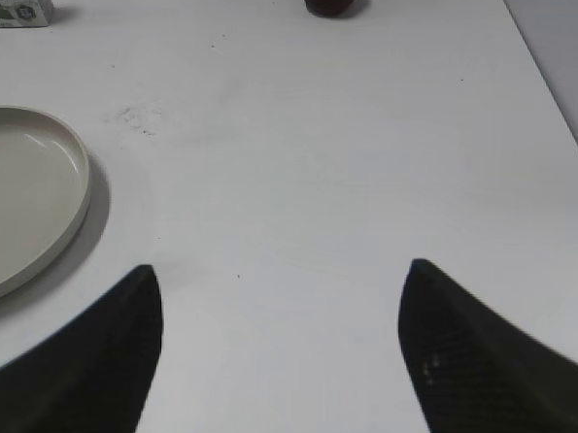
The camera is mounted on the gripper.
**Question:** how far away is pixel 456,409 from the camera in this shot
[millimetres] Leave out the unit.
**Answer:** 94

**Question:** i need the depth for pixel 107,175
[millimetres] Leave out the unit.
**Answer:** 430

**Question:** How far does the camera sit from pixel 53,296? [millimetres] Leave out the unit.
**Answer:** 362

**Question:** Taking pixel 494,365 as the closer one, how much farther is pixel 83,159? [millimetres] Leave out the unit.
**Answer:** 328

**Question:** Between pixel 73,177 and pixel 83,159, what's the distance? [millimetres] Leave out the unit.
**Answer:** 20

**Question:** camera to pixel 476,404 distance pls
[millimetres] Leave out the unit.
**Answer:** 85

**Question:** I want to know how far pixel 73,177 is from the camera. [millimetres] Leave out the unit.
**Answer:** 415

